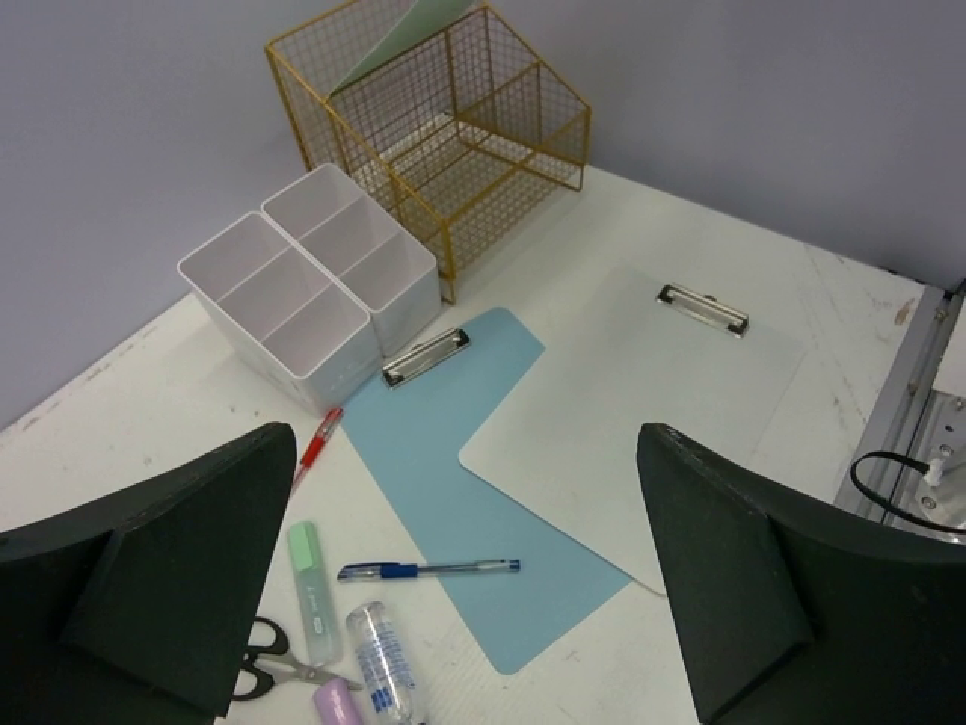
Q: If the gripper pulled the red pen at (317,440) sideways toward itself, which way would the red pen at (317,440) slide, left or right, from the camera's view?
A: right
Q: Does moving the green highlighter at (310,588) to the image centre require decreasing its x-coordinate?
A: no
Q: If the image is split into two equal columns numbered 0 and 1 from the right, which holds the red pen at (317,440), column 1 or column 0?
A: column 1
